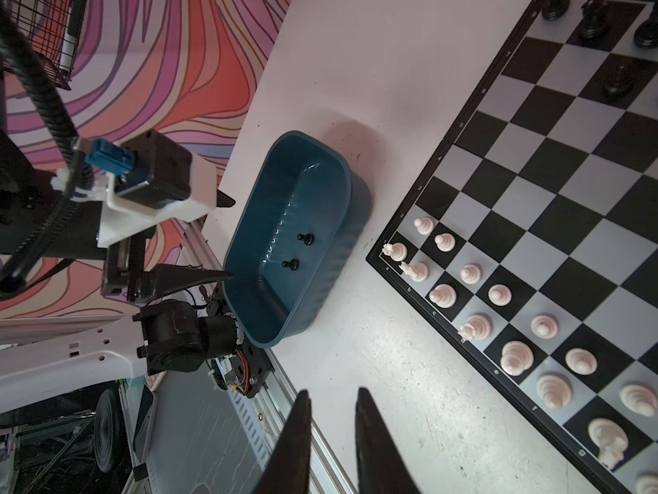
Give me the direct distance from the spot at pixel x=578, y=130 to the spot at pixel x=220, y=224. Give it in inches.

Around 21.7 in.

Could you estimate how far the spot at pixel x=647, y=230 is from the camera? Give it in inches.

Around 7.1 in.

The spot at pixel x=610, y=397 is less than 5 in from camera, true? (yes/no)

No.

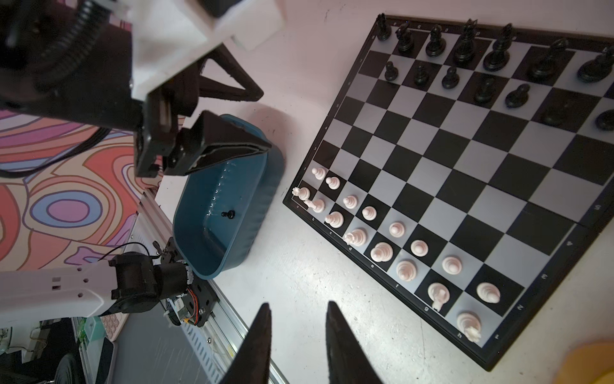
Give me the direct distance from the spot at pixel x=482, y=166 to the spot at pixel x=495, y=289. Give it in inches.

Around 4.3 in.

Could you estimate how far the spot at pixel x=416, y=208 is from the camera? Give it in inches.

Around 9.5 in.

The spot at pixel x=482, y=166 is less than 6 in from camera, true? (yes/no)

No.

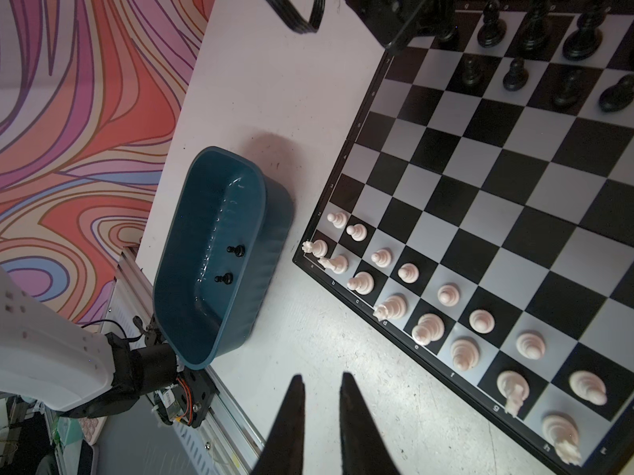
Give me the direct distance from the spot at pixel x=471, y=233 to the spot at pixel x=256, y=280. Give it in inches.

Around 8.9 in.

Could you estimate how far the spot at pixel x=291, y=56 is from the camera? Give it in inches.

Around 14.6 in.

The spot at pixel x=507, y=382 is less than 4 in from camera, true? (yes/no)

No.

